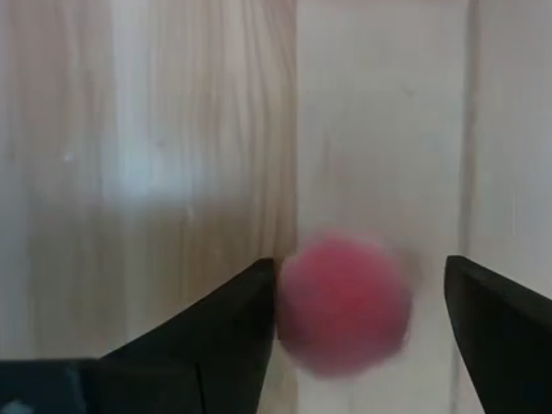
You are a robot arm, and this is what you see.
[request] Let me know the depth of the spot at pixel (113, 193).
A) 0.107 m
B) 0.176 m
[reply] A)
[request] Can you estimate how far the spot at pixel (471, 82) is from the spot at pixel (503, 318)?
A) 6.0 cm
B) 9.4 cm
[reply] A)
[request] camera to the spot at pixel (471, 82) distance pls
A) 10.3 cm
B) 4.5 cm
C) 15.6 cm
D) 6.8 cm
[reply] A)
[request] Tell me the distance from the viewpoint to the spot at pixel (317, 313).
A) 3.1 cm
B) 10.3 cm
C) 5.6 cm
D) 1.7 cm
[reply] B)
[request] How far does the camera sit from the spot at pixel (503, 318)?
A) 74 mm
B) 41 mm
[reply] A)
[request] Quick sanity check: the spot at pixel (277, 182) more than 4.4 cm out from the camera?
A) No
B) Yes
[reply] B)
